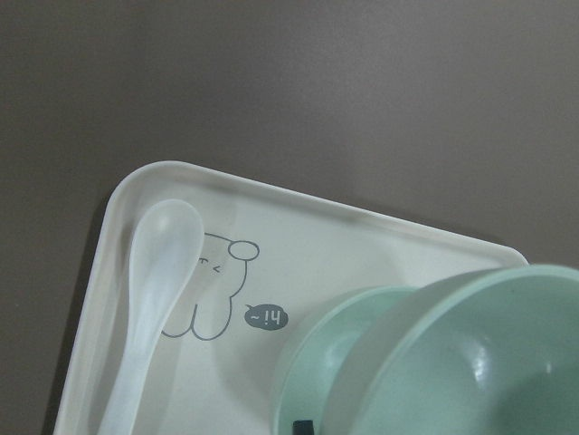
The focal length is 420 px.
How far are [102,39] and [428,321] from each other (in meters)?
0.216

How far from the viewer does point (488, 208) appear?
31.9cm

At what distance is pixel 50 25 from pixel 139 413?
21.6 cm

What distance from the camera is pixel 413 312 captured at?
0.160 metres

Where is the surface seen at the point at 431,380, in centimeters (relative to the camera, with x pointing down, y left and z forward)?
(7.9, -7.0, 20.7)

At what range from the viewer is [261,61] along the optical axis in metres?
0.256

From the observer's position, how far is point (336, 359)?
246 mm

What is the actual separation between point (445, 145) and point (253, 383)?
0.687ft

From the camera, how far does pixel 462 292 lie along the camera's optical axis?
161 mm

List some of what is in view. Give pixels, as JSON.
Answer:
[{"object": "held bowl", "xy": [479, 362]}]

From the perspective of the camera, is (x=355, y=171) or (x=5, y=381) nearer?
(x=5, y=381)

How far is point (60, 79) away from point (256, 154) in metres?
0.112

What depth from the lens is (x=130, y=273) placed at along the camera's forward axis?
0.734 ft

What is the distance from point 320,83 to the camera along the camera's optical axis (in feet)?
0.885

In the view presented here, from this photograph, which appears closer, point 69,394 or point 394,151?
point 69,394

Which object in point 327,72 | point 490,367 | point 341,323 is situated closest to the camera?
point 490,367

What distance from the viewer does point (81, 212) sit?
22.7 centimetres

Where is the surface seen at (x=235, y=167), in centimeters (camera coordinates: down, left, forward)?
(-3.2, 3.3, 25.4)
